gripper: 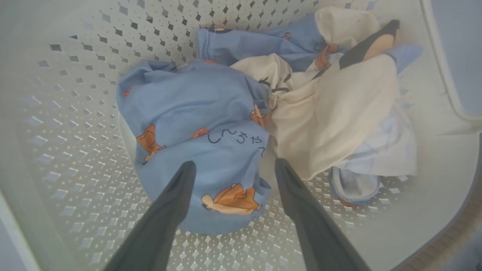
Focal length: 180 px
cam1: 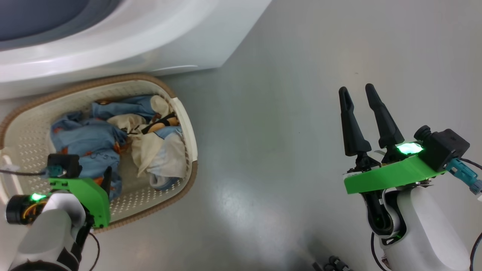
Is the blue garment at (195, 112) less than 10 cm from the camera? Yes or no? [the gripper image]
no
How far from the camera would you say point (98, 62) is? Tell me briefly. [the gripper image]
The camera depth at point (98, 62) is 14.4 cm.
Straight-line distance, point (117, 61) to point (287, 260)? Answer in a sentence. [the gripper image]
A string stretched from point (117, 61) to point (287, 260) would measure 21.8 cm.
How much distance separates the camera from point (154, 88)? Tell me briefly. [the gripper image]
The distance between the lens and point (154, 88) is 16.4 cm.
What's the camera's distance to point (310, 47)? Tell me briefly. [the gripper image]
The camera sees point (310, 47) at a depth of 18.1 cm.
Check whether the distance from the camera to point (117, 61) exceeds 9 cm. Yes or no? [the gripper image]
yes
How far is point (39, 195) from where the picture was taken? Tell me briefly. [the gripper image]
The picture puts point (39, 195) at a depth of 10.4 cm.
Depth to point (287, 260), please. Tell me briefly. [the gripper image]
Measured from the camera, point (287, 260) is 14.3 cm away.
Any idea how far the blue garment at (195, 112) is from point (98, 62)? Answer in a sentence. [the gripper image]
The vector from the blue garment at (195, 112) to point (98, 62) has a length of 8.7 cm.
